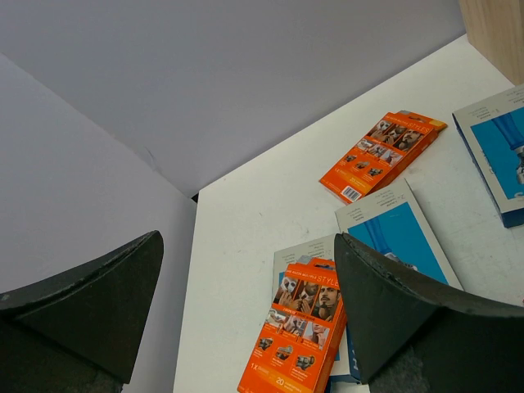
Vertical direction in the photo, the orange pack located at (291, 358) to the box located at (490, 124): up.
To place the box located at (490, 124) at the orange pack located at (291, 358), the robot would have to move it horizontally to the left in the image.
